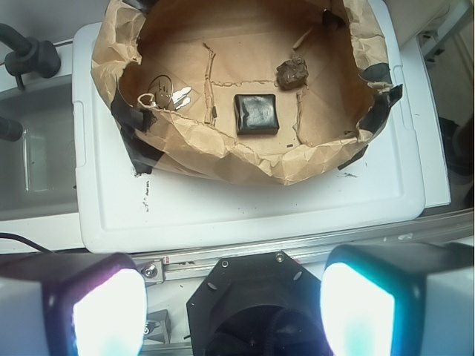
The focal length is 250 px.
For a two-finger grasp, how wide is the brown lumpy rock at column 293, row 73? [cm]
3.5 centimetres.

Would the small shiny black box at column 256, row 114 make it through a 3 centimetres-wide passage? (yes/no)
No.

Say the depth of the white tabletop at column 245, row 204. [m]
0.288 metres.

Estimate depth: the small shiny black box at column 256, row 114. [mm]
280 millimetres.

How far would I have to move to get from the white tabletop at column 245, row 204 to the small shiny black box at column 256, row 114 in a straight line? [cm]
10.4 centimetres.

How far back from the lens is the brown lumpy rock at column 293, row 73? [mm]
272 millimetres.

